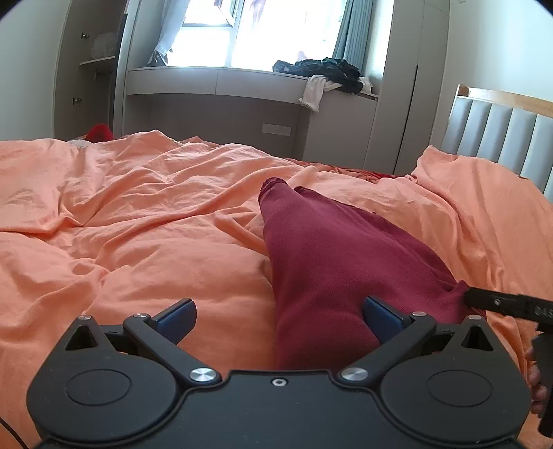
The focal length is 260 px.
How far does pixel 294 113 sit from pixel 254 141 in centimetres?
44.3

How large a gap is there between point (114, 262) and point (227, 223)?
148 mm

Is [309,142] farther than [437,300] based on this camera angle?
Yes

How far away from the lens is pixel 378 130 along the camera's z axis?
1.705 metres

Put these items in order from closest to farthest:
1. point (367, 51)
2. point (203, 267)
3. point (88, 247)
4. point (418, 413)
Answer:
point (418, 413), point (203, 267), point (88, 247), point (367, 51)

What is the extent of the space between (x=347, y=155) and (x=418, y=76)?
0.910m

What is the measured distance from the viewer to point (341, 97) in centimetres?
157.3

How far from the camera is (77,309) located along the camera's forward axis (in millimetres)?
152

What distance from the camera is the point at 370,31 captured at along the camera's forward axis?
1.617 meters

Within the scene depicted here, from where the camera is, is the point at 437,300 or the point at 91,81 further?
the point at 91,81

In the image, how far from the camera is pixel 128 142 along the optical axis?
0.607m

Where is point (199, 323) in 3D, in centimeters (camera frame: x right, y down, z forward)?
(-5.6, 5.8, 16.5)

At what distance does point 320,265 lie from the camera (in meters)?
0.162

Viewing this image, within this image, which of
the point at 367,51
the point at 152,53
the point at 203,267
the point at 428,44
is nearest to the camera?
the point at 203,267

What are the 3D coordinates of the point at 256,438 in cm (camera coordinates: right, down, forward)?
(-0.5, 4.3, 4.3)

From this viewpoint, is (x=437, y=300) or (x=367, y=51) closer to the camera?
(x=437, y=300)

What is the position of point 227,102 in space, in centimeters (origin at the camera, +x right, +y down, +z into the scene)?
(-46.3, -117.1, 197.5)

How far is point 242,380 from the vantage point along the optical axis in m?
0.059

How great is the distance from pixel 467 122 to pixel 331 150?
3.222ft

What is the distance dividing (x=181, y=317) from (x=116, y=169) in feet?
1.811

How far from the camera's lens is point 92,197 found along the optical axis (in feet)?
1.228

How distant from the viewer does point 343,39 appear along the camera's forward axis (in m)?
1.727

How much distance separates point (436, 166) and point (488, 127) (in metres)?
0.636
